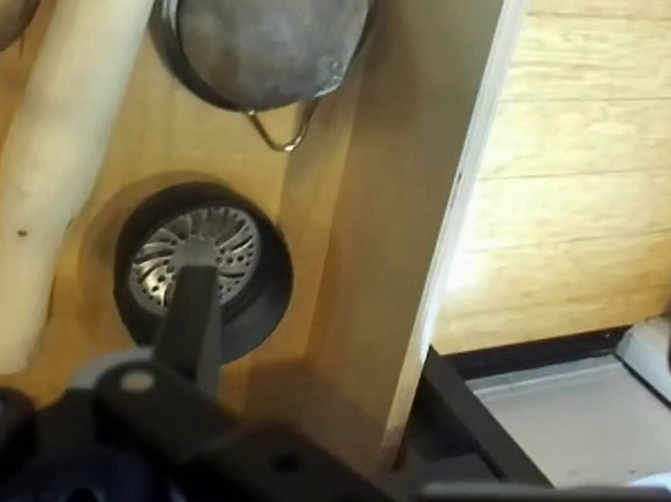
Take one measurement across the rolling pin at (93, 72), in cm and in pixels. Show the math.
Actual span ≈ 3.3 cm
Opposite edges: (38, 54), (126, 83)
Apparent span = √((126 − 38)² + (83 − 54)²) = 93 px
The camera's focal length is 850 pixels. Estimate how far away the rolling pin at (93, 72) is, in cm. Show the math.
Depth = focal length × actual span / apparent span = 850 × 3.3 / 93 = 30.2 cm
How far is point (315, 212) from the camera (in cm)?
44.1
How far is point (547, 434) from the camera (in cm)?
152.4
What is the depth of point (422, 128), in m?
0.369
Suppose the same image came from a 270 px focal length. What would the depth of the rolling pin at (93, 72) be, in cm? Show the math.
Depth = focal length × actual span / apparent span = 270 × 3.3 / 93 = 9.6 cm
